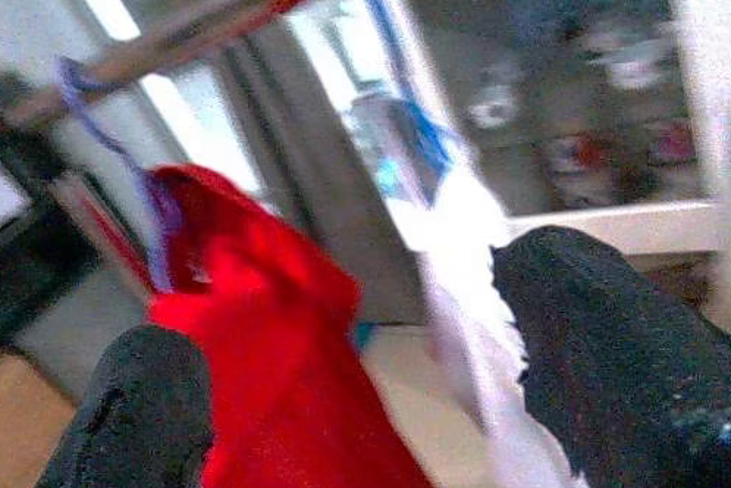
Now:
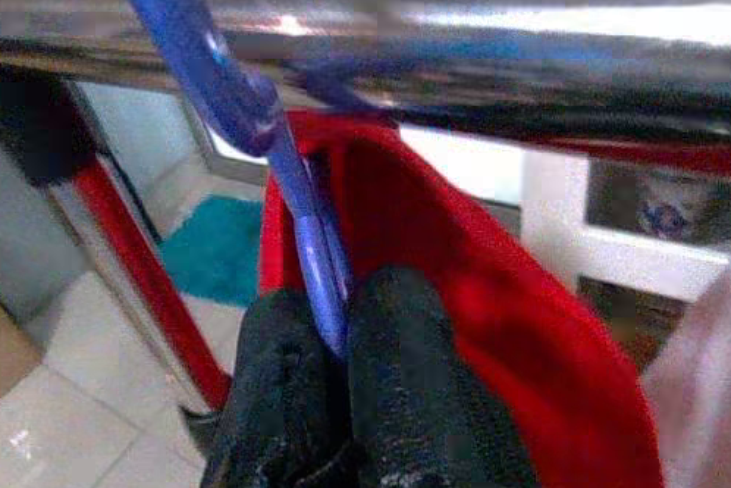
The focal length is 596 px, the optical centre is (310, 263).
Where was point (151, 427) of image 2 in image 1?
out of view
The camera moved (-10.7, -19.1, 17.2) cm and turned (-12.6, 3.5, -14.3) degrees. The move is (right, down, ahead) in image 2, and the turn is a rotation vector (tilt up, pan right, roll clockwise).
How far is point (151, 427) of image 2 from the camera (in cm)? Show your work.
Same point in image 1: out of view, so can't triangulate
Depth ≈ 106.5 cm
